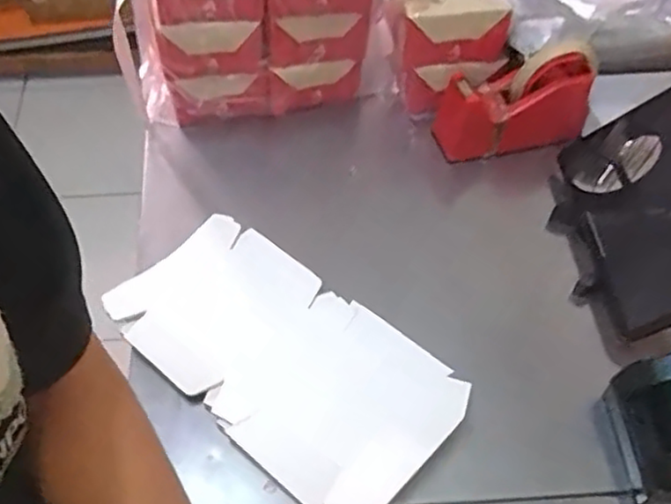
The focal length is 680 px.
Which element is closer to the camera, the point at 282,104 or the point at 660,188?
the point at 660,188

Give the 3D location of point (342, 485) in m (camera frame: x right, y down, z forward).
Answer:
(0.005, 0.187, 0.524)

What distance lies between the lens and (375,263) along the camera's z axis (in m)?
0.79

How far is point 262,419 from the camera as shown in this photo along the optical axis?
570 millimetres

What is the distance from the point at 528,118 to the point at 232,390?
1.479 ft

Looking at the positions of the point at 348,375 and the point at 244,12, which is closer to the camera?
the point at 348,375

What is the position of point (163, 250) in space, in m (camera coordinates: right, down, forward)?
(-0.187, 0.002, 0.728)

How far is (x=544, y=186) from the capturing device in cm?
80.1

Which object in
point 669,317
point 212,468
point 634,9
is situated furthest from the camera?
point 634,9

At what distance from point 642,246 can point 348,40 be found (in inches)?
14.96

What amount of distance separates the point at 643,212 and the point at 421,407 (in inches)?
12.15

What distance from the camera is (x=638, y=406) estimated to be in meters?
0.56

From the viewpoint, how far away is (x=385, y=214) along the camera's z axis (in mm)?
829

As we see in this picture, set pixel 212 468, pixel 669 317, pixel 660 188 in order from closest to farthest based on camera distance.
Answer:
pixel 212 468, pixel 669 317, pixel 660 188

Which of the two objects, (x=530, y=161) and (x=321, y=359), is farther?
(x=530, y=161)

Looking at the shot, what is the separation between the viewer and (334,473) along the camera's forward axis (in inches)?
20.94

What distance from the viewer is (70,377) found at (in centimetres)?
37.2

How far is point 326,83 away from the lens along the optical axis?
2.775ft

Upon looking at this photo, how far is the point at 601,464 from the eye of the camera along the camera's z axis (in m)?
0.58

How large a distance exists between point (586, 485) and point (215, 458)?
0.31m

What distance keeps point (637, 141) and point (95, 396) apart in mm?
588

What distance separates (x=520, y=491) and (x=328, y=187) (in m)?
0.43

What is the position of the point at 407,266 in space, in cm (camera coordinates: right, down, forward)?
(7.9, 2.2, 79.1)
